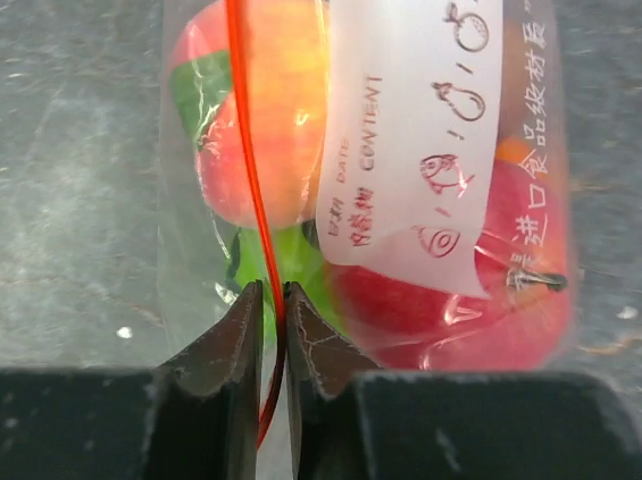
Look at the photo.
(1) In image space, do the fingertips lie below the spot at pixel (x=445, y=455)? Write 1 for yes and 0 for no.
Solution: 0
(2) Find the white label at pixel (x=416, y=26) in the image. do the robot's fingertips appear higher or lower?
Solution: lower
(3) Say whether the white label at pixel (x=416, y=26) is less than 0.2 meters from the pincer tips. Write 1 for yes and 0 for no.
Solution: 1
